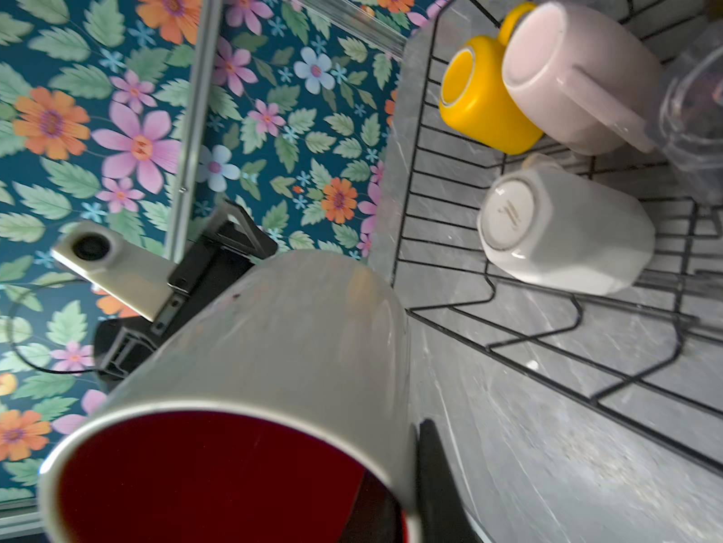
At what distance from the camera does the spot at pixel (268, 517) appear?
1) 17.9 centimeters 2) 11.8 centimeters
2)

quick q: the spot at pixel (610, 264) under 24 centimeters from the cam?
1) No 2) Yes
2)

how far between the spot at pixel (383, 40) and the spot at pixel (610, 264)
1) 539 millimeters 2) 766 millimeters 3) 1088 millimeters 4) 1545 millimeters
2)

